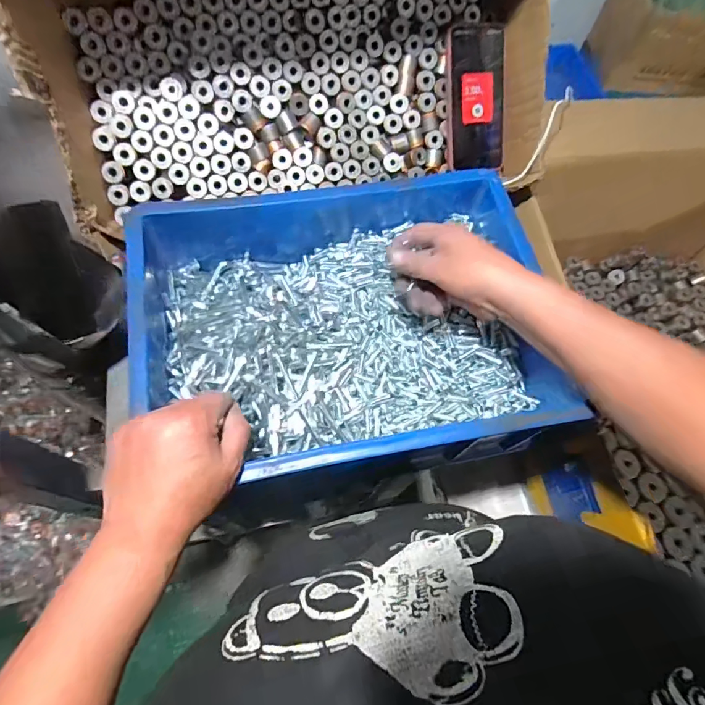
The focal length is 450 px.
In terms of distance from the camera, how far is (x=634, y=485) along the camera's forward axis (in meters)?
0.54

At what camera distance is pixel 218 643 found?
205mm

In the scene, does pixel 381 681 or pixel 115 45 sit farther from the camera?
pixel 115 45

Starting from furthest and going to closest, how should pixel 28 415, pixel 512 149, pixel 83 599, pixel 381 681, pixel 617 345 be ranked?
pixel 28 415
pixel 512 149
pixel 617 345
pixel 83 599
pixel 381 681

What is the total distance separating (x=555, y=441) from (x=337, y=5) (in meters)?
0.59

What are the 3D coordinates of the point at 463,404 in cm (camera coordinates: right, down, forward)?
(11.7, 5.5, 47.6)

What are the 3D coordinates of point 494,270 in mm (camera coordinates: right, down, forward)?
(124, -72, 397)

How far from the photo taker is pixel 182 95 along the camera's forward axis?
0.50 metres

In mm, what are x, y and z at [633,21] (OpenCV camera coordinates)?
(622, -734, 1002)

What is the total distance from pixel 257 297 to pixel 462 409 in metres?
0.25

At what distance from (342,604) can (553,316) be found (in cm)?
27.9

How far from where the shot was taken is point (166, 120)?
50.6 cm

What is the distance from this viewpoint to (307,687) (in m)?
0.18

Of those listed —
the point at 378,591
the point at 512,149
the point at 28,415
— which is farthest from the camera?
the point at 28,415

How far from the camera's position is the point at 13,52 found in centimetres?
35.6

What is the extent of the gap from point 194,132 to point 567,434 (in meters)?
0.57

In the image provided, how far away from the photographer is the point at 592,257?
89.9cm

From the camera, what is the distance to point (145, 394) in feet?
1.24

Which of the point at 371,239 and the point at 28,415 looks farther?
the point at 28,415

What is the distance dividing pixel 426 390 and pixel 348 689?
33.8cm

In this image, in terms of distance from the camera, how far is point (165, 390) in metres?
0.43

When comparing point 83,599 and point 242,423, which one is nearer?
point 83,599

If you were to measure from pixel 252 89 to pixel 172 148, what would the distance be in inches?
4.52
